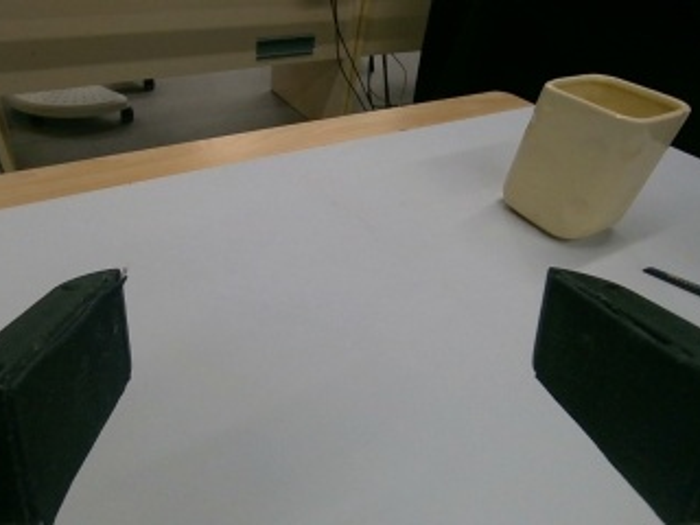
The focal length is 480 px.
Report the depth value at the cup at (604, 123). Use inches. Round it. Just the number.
13

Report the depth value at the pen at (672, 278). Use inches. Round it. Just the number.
14

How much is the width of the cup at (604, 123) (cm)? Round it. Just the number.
9

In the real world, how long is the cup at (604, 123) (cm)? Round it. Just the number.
13

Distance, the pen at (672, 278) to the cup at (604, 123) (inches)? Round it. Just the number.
5

